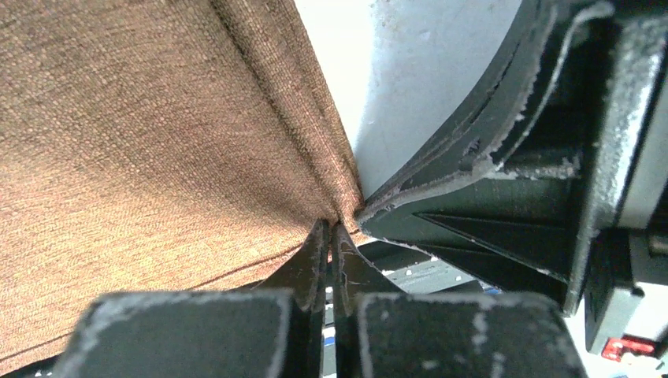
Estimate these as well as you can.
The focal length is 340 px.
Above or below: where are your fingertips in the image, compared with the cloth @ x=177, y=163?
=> below
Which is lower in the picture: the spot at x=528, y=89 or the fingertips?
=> the fingertips
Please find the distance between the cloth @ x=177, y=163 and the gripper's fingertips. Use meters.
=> approximately 0.069 meters
